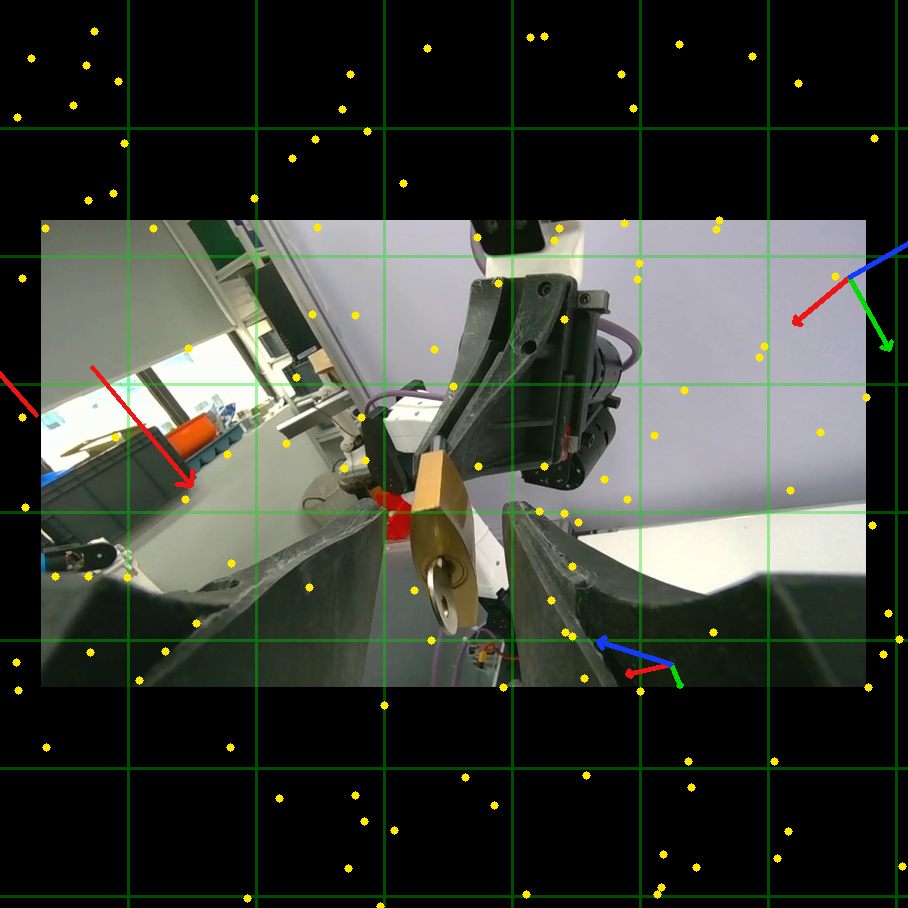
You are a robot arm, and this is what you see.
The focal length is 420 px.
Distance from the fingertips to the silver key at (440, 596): 36 millimeters.
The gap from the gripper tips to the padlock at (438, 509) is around 28 millimeters.
